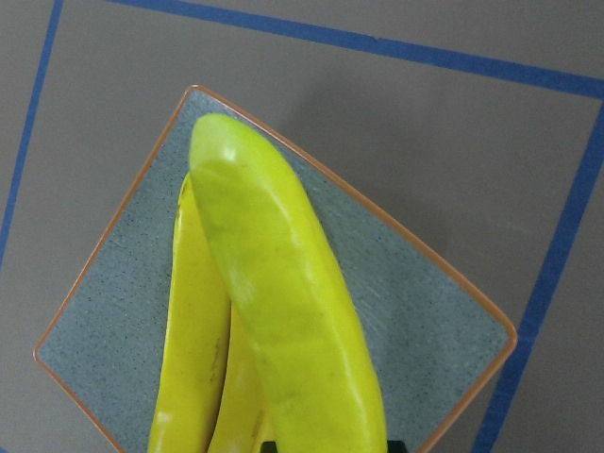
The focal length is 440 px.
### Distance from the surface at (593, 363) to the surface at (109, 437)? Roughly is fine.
About 277 mm.

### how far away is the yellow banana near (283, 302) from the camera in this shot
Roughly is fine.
I'd estimate 158 mm.

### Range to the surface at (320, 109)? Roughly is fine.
The camera is 282 mm from the surface at (320, 109).

